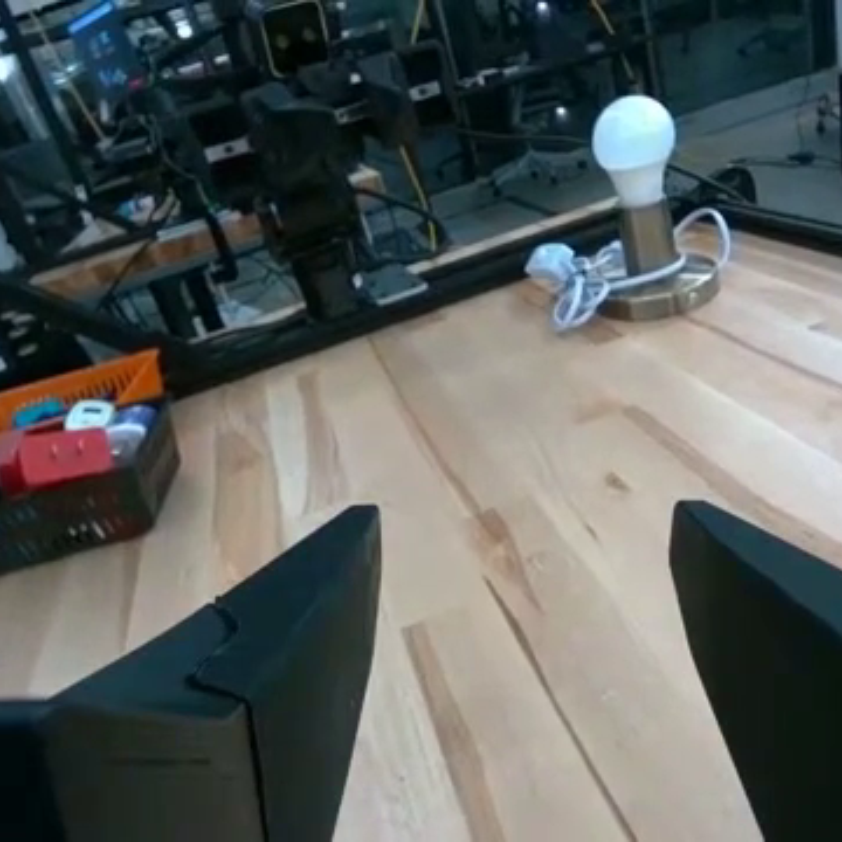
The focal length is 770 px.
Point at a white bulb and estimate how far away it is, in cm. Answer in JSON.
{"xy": [632, 127], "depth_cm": 57.2}
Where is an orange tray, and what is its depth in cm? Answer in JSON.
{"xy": [125, 382], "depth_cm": 61.9}
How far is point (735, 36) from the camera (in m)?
4.472
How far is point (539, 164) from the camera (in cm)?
422.1
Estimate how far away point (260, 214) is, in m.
0.640
